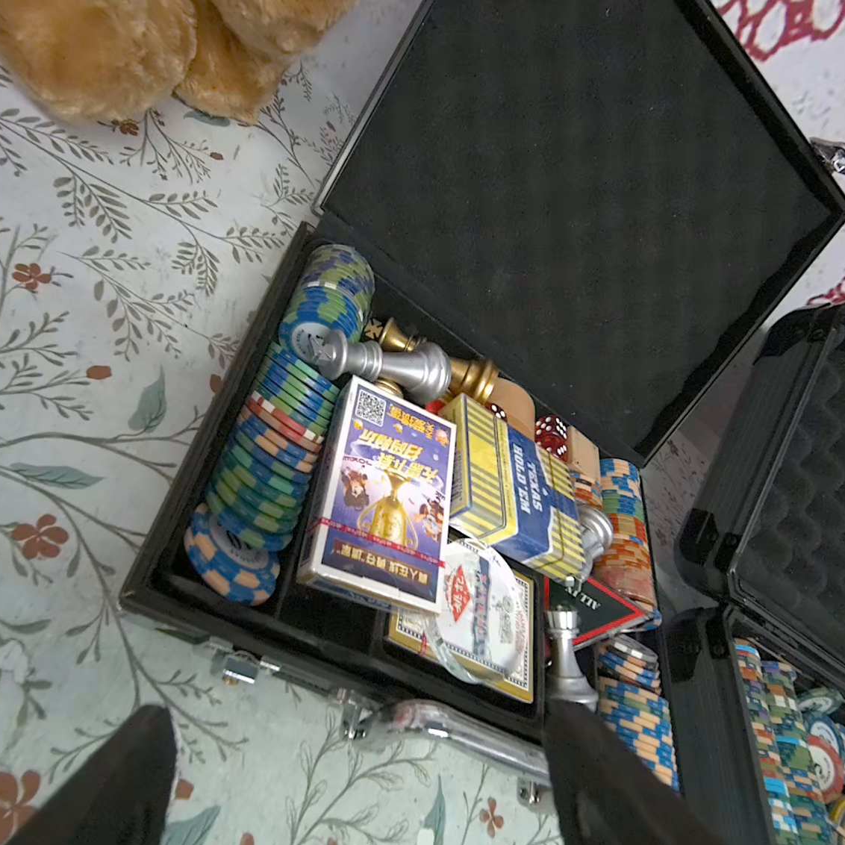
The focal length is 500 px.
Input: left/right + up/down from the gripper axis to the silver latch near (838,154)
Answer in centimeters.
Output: You'd move 28.1 centimeters right and 9.8 centimeters up.
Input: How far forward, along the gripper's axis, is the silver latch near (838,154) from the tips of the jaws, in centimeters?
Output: Something like 28.1 centimeters.
